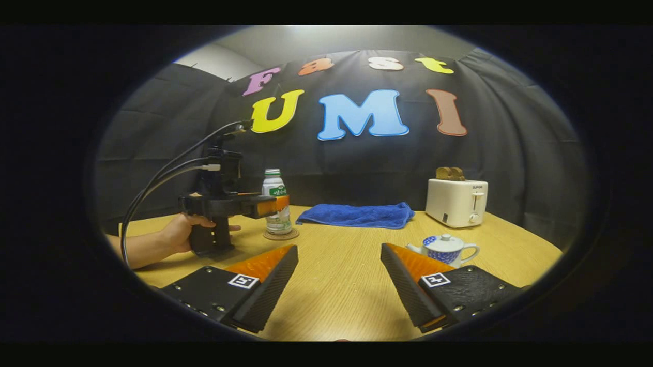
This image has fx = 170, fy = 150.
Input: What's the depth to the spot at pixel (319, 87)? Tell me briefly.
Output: Estimated at 718mm.
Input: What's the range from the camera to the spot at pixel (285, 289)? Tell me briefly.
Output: Roughly 175mm from the viewpoint.
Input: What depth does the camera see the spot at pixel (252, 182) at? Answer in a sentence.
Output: The spot at pixel (252, 182) sits about 731mm away.
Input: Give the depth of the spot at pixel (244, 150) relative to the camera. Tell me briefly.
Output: 810mm from the camera.
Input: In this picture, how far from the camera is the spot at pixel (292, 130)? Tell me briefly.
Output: Roughly 745mm from the viewpoint.
